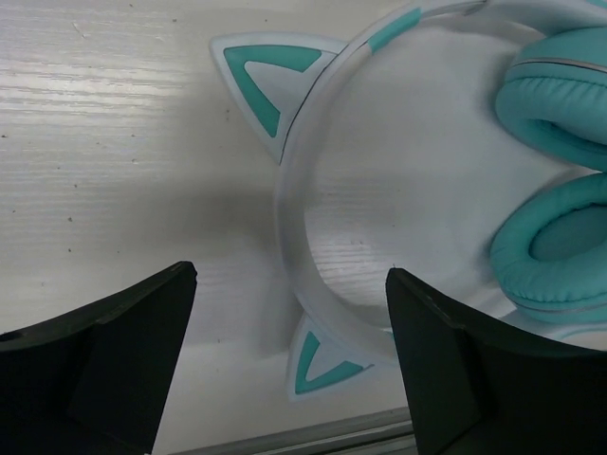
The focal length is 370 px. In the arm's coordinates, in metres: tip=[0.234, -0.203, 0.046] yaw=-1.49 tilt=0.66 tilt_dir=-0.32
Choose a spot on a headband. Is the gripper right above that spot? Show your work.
Headband: pixel (292, 204)
Where the gripper would land: (269, 242)
Error right in the picture ≈ 0.012 m
Error up in the picture ≈ 0.018 m
Picture right, in the arm's axes = (cos(yaw), sin(yaw)) = (cos(-1.49), sin(-1.49)) = (0.081, -0.997)
Picture up, in the arm's axes = (-sin(yaw), cos(yaw)) = (0.997, 0.081)
Move = error right × picture right + error up × picture up = 0.012 × (0.081, -0.997) + 0.018 × (0.997, 0.081) = (0.019, -0.011) m
Goal = tip + move = (0.234, -0.203) + (0.019, -0.011) = (0.253, -0.214) m
Distance to move = √(0.019² + (-0.011)²) = 0.022 m
Lined up (within 0.02 m)? 0.022 ≥ 0.02, so no
